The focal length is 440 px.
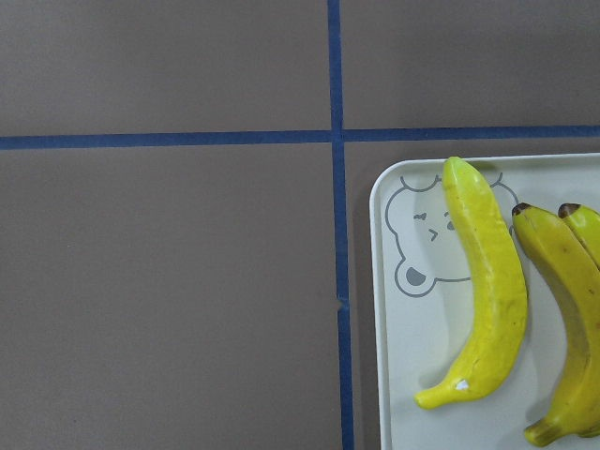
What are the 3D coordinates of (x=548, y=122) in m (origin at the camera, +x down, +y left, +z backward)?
(-0.088, -0.208, -0.364)

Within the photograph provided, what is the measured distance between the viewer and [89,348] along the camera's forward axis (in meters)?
0.341

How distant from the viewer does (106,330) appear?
342mm

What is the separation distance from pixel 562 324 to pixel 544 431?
3.50 inches

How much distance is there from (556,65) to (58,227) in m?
0.425

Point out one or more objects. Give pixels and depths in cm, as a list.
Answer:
- banana (487,290): 33.7 cm

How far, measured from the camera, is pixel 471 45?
1.175 feet

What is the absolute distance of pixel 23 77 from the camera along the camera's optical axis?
0.335 m

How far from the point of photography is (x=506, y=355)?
1.108 ft

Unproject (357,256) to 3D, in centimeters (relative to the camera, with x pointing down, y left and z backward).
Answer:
(2.4, -4.7, -35.5)

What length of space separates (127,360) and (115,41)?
250 millimetres

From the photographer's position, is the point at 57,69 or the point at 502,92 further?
the point at 502,92

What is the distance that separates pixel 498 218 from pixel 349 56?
17.3 cm

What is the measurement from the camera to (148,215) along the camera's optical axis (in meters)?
0.343

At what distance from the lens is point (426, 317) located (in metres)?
0.359

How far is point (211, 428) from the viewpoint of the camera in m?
0.348

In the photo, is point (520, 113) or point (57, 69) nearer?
point (57, 69)
